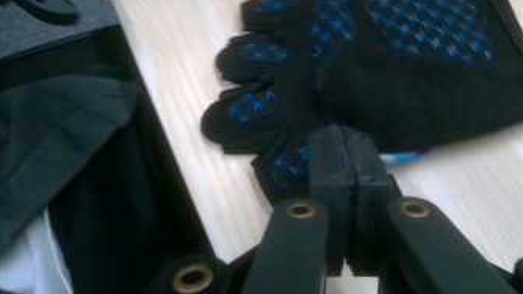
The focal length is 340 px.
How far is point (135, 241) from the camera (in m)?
0.20
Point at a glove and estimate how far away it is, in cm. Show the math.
Location: (398, 57)
Edge pixels: (202, 121), (514, 17)
Span in pixels = √((514 − 202)² + (121 − 17)²) = 329 px
Physical span ≈ 13.5 cm
Distance from the camera = focal length × physical span / span in pixels = 340 × 13.5 / 329 = 14.0 cm
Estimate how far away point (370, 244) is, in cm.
7.7
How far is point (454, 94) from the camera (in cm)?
12.4
